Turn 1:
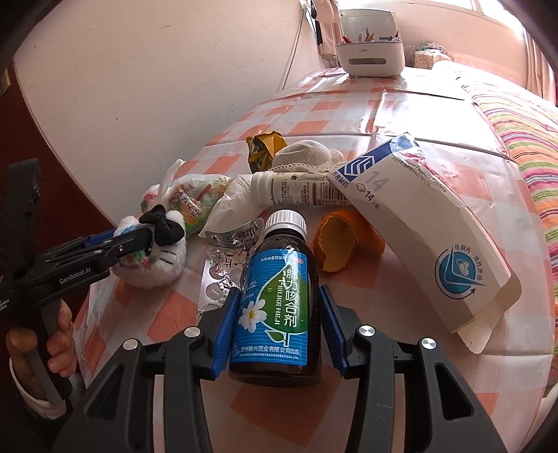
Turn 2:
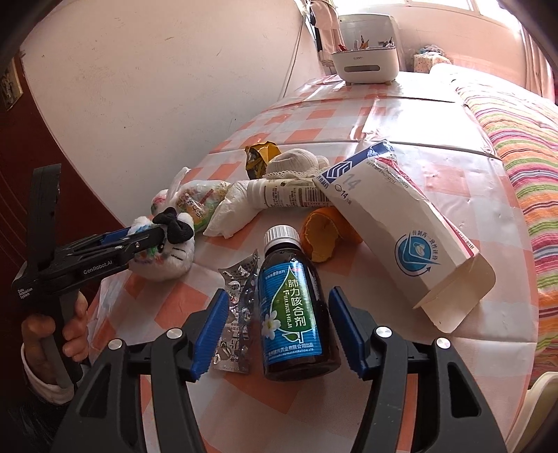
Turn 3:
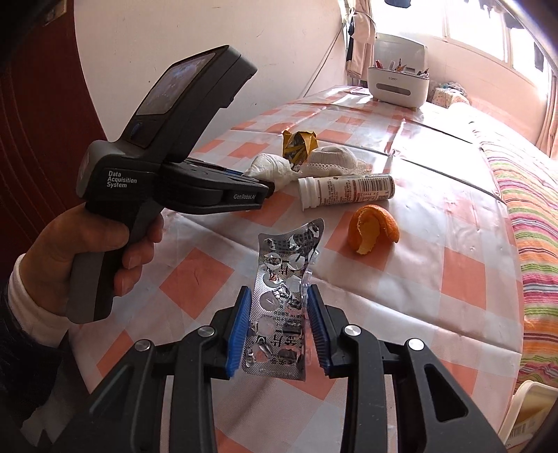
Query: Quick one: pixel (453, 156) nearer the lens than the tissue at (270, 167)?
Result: no
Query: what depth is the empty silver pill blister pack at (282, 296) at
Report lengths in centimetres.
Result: Maybe 12.3cm.
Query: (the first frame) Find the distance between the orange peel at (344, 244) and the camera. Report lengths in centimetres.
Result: The depth is 13.9cm.
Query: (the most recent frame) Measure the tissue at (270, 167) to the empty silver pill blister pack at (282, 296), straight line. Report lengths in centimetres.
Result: The distance is about 14.2cm.
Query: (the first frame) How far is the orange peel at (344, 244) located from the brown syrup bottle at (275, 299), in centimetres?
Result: roughly 6.7cm
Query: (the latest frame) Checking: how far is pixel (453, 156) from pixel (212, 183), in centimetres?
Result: Best guess: 42.6cm.
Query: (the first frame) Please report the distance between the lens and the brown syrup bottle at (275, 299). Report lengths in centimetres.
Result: Estimated at 9.5cm.
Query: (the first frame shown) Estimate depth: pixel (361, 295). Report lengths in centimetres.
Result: It's 13.0cm away.
